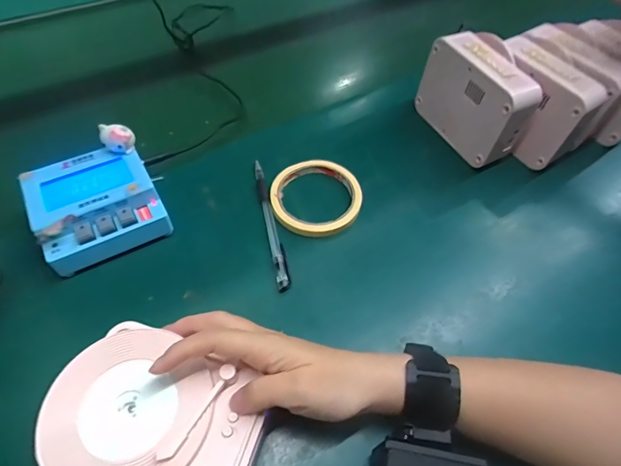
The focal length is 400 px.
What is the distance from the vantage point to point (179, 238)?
38.5 cm

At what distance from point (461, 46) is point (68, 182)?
1.351 ft

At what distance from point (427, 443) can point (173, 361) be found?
0.559 ft

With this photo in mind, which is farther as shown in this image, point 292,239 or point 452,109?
point 452,109

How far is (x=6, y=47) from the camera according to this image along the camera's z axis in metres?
0.55

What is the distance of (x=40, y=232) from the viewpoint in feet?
1.07

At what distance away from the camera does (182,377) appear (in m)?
0.27

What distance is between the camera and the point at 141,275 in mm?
364

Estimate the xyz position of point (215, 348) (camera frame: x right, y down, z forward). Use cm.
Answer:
(-5.9, 7.2, 25.1)

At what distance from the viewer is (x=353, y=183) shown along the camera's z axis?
42.2 centimetres

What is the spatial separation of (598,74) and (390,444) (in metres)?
0.41

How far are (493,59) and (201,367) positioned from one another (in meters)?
0.40

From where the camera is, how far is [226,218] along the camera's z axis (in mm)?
401

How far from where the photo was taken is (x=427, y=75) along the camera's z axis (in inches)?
18.41

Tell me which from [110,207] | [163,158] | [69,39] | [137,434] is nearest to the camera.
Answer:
[137,434]

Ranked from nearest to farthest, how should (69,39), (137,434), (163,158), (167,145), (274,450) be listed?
(137,434)
(274,450)
(163,158)
(167,145)
(69,39)

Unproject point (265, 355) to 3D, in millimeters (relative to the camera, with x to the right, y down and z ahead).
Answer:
(-29, 78, 255)

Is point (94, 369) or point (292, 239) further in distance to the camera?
point (292, 239)

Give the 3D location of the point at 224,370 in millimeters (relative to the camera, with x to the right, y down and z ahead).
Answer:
(-56, 90, 262)

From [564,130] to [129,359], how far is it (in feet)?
1.47

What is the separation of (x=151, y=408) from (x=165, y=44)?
522 mm

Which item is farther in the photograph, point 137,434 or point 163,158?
point 163,158

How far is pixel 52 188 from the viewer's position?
361 millimetres
